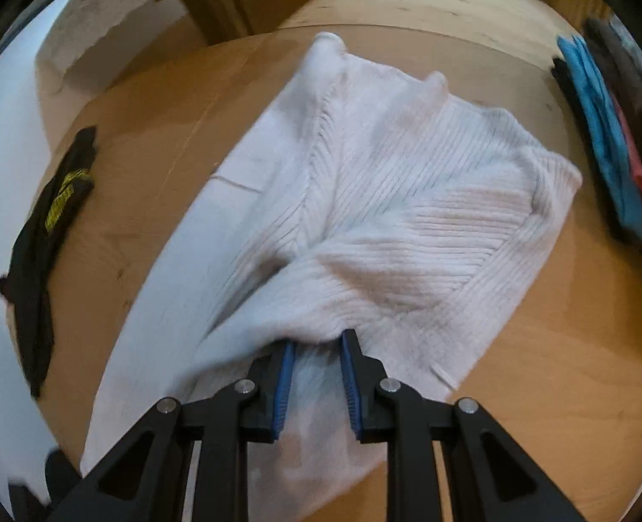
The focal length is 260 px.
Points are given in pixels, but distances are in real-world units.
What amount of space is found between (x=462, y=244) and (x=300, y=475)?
0.508ft

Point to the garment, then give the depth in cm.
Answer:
[401,206], 13.1 cm

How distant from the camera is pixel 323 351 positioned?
121mm

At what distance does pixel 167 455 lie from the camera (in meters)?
0.047

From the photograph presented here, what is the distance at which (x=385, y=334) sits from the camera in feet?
0.403

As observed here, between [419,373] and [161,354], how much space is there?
14.7 cm

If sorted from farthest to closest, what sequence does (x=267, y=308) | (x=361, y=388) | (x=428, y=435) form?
(x=267, y=308), (x=361, y=388), (x=428, y=435)

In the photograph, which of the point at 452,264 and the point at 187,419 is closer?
the point at 187,419

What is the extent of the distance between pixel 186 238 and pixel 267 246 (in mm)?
58

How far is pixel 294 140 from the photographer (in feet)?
0.493

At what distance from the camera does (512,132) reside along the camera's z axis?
0.129 m

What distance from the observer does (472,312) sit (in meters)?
0.119

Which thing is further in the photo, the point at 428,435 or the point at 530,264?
the point at 530,264

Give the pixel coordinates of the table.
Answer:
[570, 367]

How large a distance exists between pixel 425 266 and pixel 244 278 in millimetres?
92

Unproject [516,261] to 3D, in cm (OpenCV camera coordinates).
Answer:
(11.7, -0.1, 12.3)

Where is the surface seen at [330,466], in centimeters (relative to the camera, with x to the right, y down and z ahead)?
(0.6, 10.9, 10.8)

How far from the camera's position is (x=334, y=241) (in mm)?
124

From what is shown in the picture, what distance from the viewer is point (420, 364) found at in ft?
0.381
